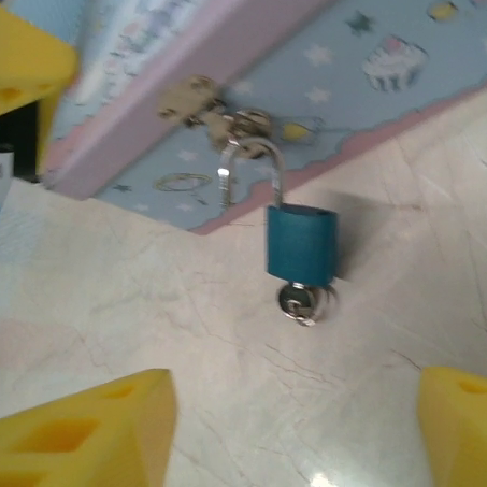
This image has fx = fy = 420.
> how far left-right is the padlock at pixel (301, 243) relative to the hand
0.2 cm to the right
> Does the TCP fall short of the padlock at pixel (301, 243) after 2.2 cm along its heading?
Yes
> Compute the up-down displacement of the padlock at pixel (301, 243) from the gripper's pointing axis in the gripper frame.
1.1 cm up
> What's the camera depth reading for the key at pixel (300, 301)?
14.2 cm
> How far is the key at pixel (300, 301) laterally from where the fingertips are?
0.2 cm to the right
